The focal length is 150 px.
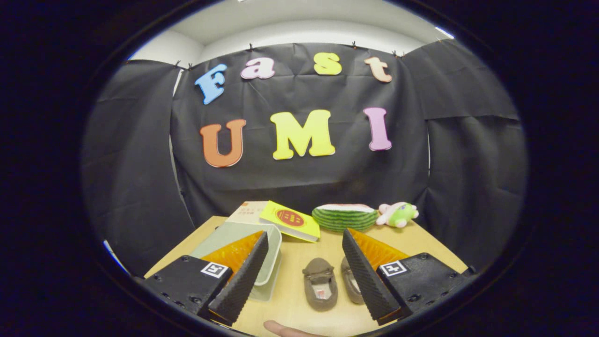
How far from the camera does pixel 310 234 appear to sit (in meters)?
0.546

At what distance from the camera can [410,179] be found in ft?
2.636

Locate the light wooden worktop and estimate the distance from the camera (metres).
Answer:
(299,262), 0.434 metres

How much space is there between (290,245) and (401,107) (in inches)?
44.08

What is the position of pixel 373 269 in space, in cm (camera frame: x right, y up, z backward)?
(4.3, -7.0, -6.4)

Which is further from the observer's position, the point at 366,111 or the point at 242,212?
the point at 366,111

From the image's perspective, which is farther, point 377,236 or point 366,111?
point 366,111

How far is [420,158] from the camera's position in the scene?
0.779 meters

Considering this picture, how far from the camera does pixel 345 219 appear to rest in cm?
56.4

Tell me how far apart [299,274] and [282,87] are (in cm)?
105.9

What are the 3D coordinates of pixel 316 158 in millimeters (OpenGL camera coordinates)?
(71, 72, -836)

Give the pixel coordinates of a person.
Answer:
[283, 329]

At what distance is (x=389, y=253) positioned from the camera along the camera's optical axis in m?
0.081

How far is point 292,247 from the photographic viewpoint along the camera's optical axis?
533 millimetres

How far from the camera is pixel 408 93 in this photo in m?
0.735

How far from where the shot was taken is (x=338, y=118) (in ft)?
2.667

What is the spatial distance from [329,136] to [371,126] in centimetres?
26.9

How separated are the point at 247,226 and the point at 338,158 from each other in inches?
24.23

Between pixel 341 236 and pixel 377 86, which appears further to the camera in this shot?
pixel 377 86
